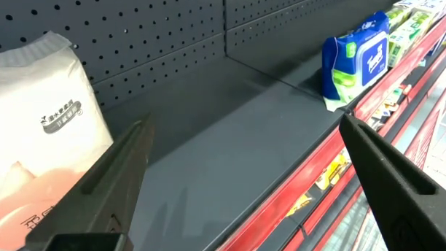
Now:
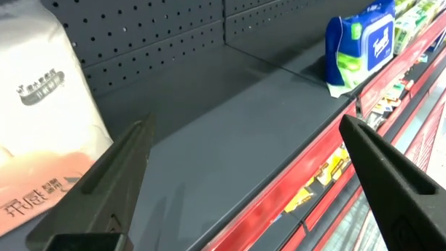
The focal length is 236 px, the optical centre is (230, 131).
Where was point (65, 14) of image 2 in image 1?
[76, 36]
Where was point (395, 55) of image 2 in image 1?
[390, 68]
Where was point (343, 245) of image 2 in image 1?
[341, 247]
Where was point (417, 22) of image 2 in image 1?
[410, 37]
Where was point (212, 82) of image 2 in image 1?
[214, 95]
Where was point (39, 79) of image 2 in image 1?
[59, 110]
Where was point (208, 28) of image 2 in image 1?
[209, 41]
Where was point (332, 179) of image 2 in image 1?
[330, 184]
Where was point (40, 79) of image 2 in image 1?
[60, 110]
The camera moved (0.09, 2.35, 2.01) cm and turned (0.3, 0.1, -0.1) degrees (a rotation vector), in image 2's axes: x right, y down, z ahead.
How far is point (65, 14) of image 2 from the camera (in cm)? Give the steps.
In image 1: (76, 36)
Lens distortion: small
Corrected for the turn = (76, 36) rotated by (-0.3, -0.1, 0.1) degrees = (76, 37)
Shift in y = 37 − 14 = 23 px
Pixels from centre = 37 − 131 = -94 px
Depth = (focal length × move down − pixels from centre × move ahead) / shift = (236 × 2.35 − (-94) × 2.01) / 23 = (554.6 − (-188.94)) / 23 = 743.54 / 23 = 32.3 cm
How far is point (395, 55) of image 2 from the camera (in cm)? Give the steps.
In image 1: (390, 68)
Lens distortion: small
Corrected for the turn = (390, 68) rotated by (-0.3, -0.1, 0.1) degrees = (389, 70)
Shift in y = 70 − 55 = 15 px
Pixels from centre = 70 − 131 = -61 px
Depth = (focal length × move down − pixels from centre × move ahead) / shift = (236 × 2.35 − (-61) × 2.01) / 15 = (554.6 − (-122.61)) / 15 = 677.21 / 15 = 45.1 cm
